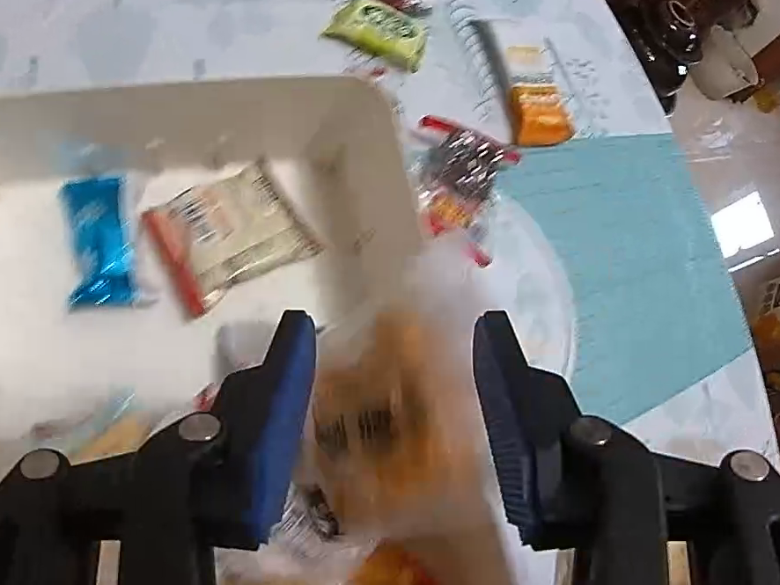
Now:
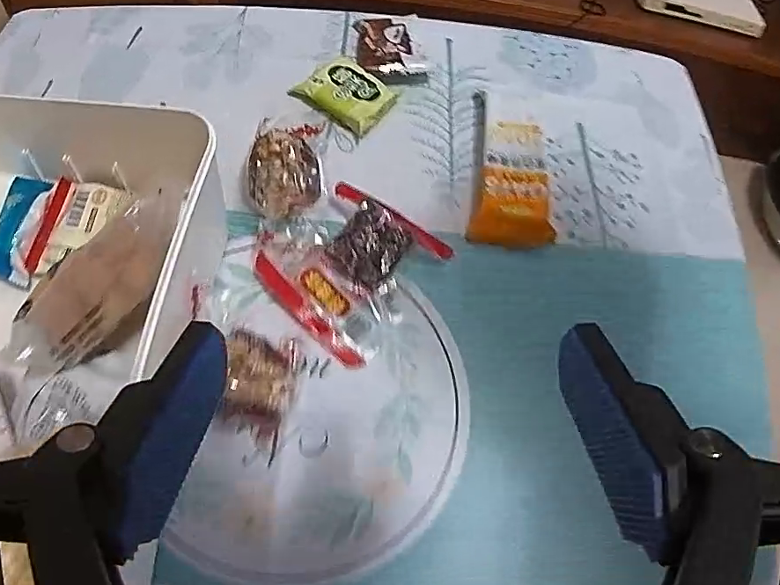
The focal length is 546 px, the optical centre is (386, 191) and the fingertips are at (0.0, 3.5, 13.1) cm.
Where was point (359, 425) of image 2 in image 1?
[507, 308]
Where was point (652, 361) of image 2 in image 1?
[670, 218]
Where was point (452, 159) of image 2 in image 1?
[477, 82]
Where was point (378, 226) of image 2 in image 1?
[481, 151]
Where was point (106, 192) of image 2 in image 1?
[211, 185]
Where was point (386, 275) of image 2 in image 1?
[492, 188]
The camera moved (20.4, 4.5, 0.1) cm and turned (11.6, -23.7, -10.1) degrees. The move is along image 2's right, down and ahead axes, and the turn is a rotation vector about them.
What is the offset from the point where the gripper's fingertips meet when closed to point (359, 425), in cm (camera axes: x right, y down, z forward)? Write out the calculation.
Match in image 1: (507, 308)
Lens distortion: noticeable, but triangulation still works here
With the camera's turn undone = (507, 308) rotated by (-11.6, 23.7, 10.1) degrees = (765, 521)
Parallax in x = 765 - 359 = 406 px
Pixels from centre = 765 - 386 = 379 px
Depth = (focal length * move right - pixels from centre * move ahead) / parallax = (546 * 20.4 - 379 * 0.1) / 406 = (11138.4 - 37.9) / 406 = 11100.5 / 406 = 27.3 cm
Right of the camera ≈ -1.4 cm
Down from the camera ≈ 12.6 cm
Offset = (right, down, depth) - fingertips = (-1.4, 12.6, 27.3) - (0.0, 3.5, 13.1) = (-1.4, 9.1, 14.2) cm
Between the fingers? no
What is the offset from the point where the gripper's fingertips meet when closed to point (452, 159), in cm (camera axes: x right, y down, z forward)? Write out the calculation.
Match in image 1: (477, 82)
Lens distortion: small
With the camera's turn undone = (477, 82) rotated by (-11.6, 23.7, 10.1) degrees = (750, 228)
Parallax in x = 750 - 452 = 298 px
Pixels from centre = 750 - 386 = 364 px
Depth = (focal length * move right - pixels from centre * move ahead) / parallax = (546 * 20.4 - 364 * 0.1) / 298 = (11138.4 - 36.4) / 298 = 11102 / 298 = 37.3 cm
Right of the camera = (x - centre x) * depth / focal length = (452 - 386) * 37.3 / 546 = 4.5 cm
Down from the camera = (y - centre y) * depth / focal length = (159 - 191) * 37.3 / 546 = -2.2 cm
Offset = (right, down, depth) - fingertips = (4.5, -2.2, 37.3) - (0.0, 3.5, 13.1) = (4.5, -5.7, 24.2) cm
Between the fingers? no
